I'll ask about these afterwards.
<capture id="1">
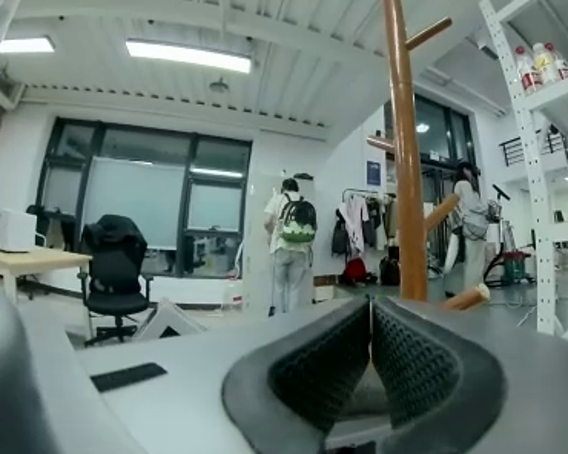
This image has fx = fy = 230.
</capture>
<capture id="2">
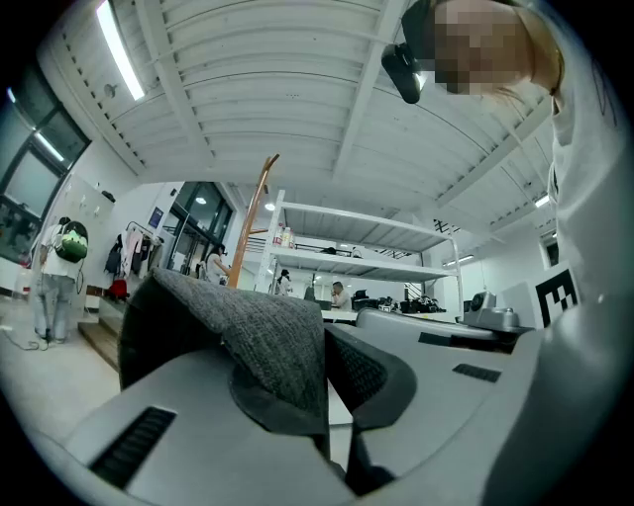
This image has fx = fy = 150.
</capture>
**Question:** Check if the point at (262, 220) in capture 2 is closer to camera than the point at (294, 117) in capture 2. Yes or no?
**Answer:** No.

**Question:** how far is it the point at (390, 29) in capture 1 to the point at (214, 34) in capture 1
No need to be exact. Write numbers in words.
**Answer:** Two thousand four hundred sixty-eight millimetres.

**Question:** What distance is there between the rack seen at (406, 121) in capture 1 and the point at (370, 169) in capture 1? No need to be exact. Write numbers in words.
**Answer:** Four thousand nine millimetres.

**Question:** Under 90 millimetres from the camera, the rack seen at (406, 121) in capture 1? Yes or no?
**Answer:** No.

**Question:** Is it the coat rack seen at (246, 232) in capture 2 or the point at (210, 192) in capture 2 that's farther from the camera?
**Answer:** The point at (210, 192) in capture 2.

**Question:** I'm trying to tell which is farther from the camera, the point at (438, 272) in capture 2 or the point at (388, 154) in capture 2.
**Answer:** The point at (388, 154) in capture 2.

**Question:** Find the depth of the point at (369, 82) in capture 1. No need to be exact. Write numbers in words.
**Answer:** Two thousand one hundred fifty-six millimetres.

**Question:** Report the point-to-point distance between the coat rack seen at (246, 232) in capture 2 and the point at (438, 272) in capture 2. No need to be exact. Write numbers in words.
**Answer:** One thousand six hundred sixty-four millimetres.

